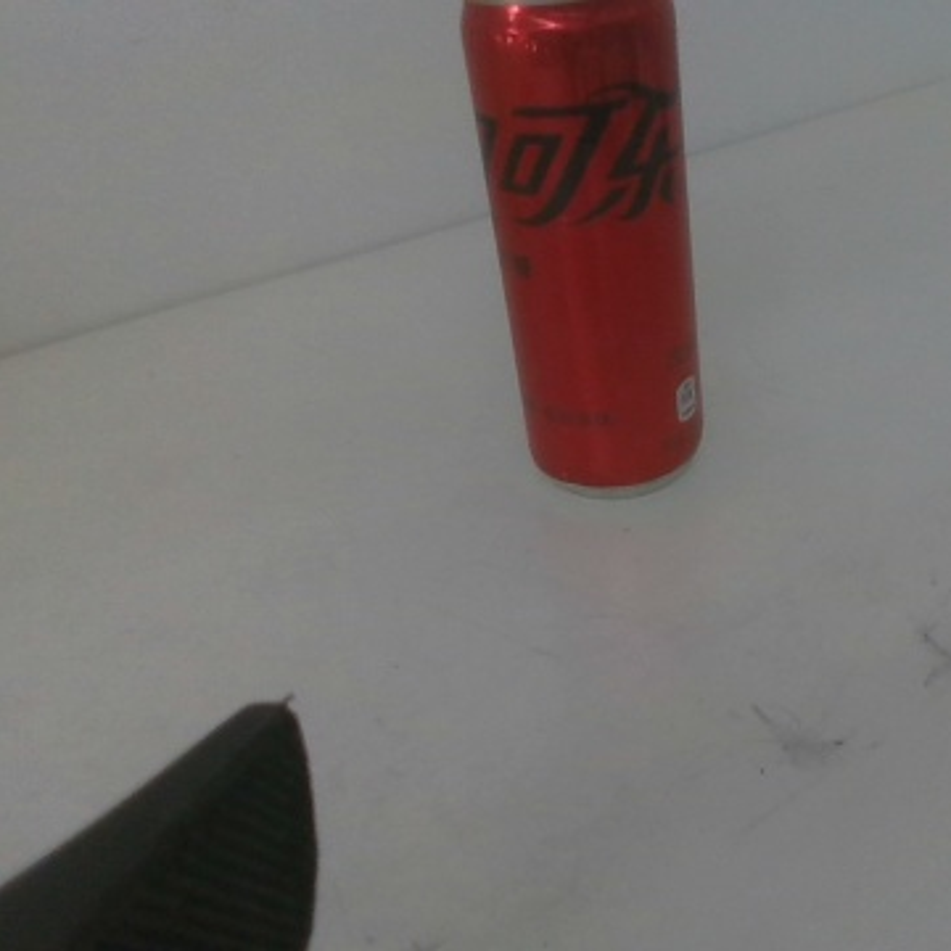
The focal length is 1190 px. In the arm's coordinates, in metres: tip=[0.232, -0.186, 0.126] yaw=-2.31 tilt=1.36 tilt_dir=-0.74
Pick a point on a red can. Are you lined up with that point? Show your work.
Red can: pixel (569, 62)
Where the gripper would land, going straight down: below the picture
Gap right in the picture ≈ -0.017 m
Gap up in the picture ≈ 0.209 m
Picture right, in the arm's axes = (cos(yaw), sin(yaw)) = (cos(-2.31), sin(-2.31)) = (-0.674, -0.739)
Picture up, in the arm's axes = (-sin(yaw), cos(yaw)) = (0.739, -0.674)
Move = gap right × picture right + gap up × picture up = -0.017 × (-0.674, -0.739) + 0.209 × (0.739, -0.674) = (0.166, -0.128) m
Goal = tip + move = (0.232, -0.186) + (0.166, -0.128) = (0.398, -0.314) m
Length of the move = √(0.166² + (-0.128)²) = 0.210 m
Lined up (within 0.02 m)? 0.210 ≥ 0.02, so no
